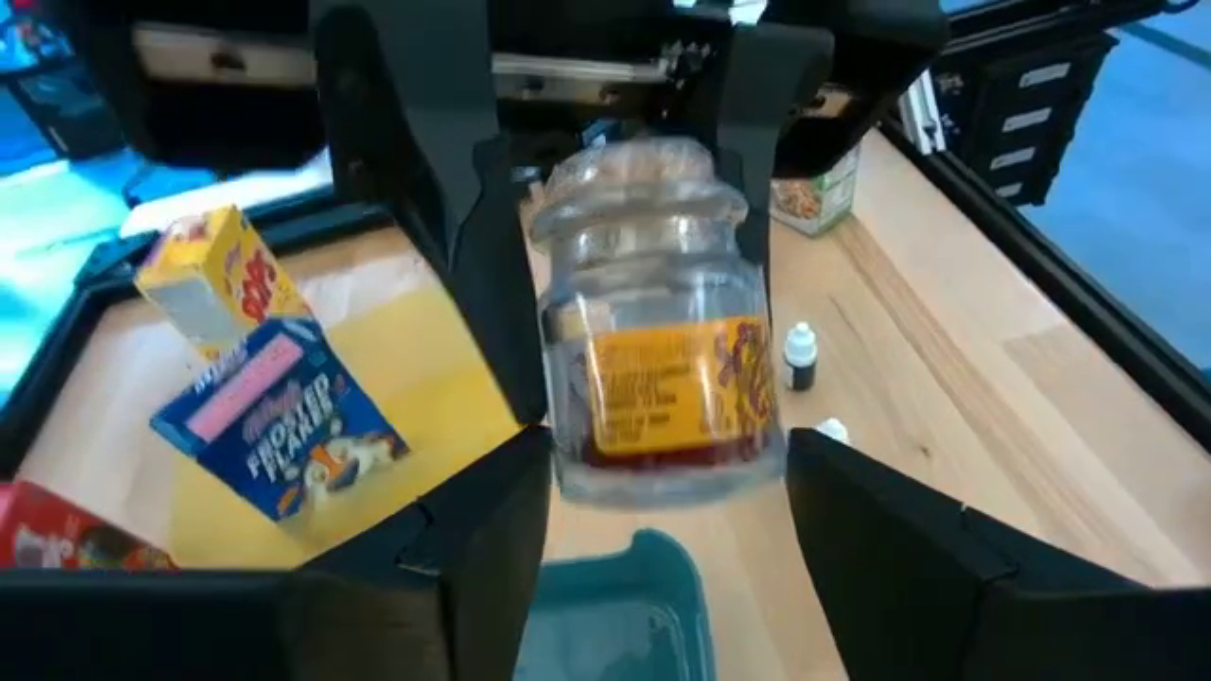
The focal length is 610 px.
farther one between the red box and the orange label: The red box
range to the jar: 10.0cm
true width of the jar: 4.0cm
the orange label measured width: 1.9cm
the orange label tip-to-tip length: 3.2cm
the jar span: 6.2cm
